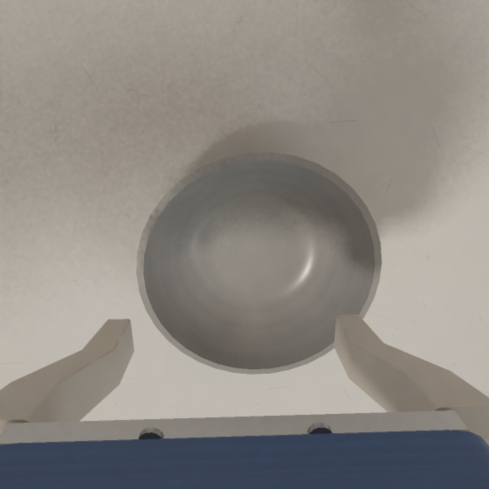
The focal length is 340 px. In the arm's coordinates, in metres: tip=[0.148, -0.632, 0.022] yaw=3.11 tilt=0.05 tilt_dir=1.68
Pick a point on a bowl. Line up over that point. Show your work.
Bowl: at (258, 262)
Where the gripper would land: (233, 261)
Gap right in the picture: about 0.012 m
Gap up in the picture: about -0.001 m
Picture right, in the arm's axes = (cos(yaw), sin(yaw)) = (cos(3.11), sin(3.11)) = (-1.000, 0.032)
Picture up, in the arm's axes = (-sin(yaw), cos(yaw)) = (-0.032, -1.000)
Move = gap right * picture right + gap up * picture up = 0.012 * (-1.000, 0.032) + (-0.001) * (-0.032, -1.000) = (-0.012, 0.001) m
New position = tip + move = (0.148, -0.632) + (-0.012, 0.001) = (0.136, -0.631) m
Length of the move = sqrt((-0.012)^2 + 0.001^2) = 0.012 m
Lined up before moving (within 0.02 m)? 0.012 < 0.02, so yes
